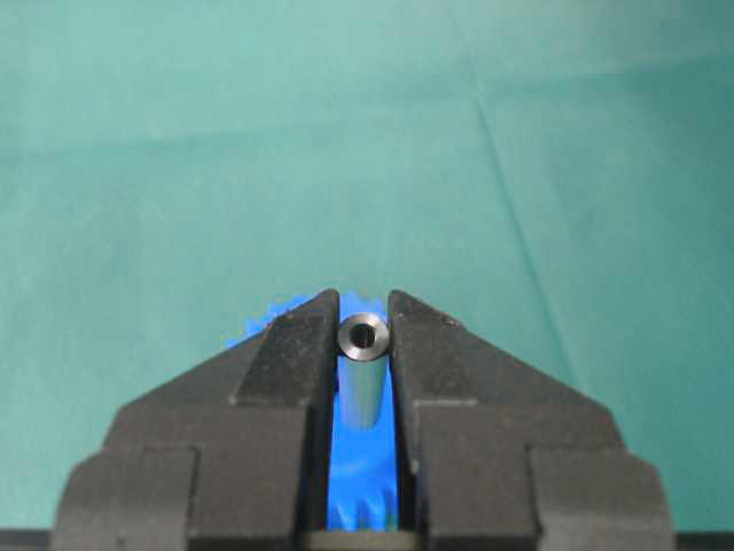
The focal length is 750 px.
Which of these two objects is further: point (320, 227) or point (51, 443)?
point (320, 227)

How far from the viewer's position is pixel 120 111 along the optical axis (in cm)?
35.4

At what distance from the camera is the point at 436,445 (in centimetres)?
8.8

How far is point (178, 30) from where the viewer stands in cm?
38.3

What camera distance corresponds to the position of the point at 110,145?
343mm

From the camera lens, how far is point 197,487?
0.080 metres

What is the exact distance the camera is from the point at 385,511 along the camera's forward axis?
224 mm

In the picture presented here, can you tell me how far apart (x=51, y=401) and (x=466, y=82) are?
0.234 m

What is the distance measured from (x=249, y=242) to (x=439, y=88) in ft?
0.403

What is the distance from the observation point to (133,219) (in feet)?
1.051

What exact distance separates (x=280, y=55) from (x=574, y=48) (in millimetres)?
147

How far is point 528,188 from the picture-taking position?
1.070 feet

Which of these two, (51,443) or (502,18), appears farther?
(502,18)

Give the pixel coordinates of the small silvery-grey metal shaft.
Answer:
(364, 375)

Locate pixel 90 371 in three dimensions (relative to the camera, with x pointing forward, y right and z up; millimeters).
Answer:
(283, -104, -32)

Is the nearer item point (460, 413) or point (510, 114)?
point (460, 413)

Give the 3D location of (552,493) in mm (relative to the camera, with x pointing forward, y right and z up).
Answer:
(80, 20, -22)

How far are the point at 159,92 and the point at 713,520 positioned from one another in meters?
0.297
